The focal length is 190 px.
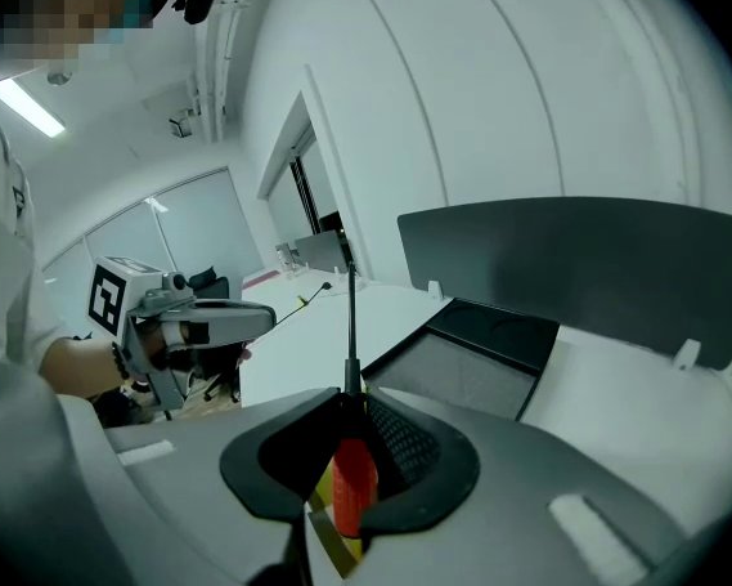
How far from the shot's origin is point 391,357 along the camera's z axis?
0.310 metres

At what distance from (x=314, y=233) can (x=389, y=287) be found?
48.16 inches

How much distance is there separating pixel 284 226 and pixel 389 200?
6.549 feet

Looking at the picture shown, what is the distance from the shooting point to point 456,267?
0.465 meters

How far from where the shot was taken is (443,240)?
457mm

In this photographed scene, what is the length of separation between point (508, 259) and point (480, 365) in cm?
23.5

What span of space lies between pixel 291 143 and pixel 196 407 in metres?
2.544

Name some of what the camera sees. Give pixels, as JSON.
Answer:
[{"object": "red handle", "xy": [353, 483]}]

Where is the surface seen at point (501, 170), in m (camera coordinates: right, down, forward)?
(0.325, -0.288, 0.368)

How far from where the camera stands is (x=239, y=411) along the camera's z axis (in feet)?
0.211

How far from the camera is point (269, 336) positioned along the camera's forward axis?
630 millimetres

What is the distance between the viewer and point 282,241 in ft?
8.719

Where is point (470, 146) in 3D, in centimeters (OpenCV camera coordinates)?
(26.8, -36.8, 39.1)

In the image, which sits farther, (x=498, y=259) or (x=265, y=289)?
(x=265, y=289)

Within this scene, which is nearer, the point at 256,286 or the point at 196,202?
the point at 256,286

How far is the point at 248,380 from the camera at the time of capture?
434 mm

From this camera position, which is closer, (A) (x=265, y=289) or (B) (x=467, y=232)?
(B) (x=467, y=232)

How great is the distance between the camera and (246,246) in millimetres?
2467
